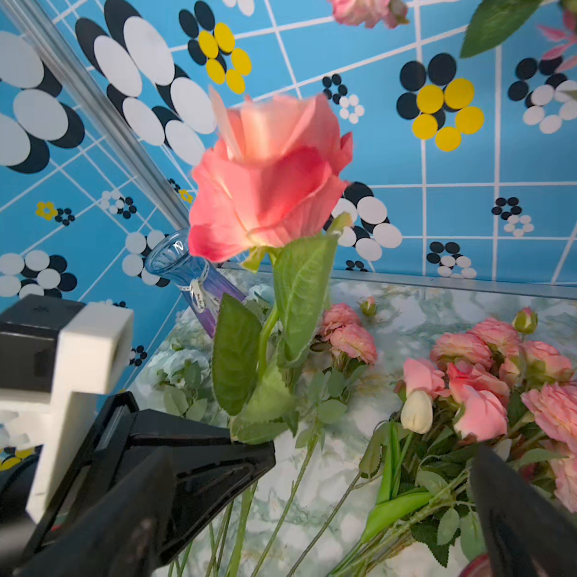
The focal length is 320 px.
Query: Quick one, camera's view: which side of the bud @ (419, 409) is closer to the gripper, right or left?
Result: left
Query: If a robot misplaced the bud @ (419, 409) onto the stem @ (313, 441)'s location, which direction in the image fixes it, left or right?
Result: right
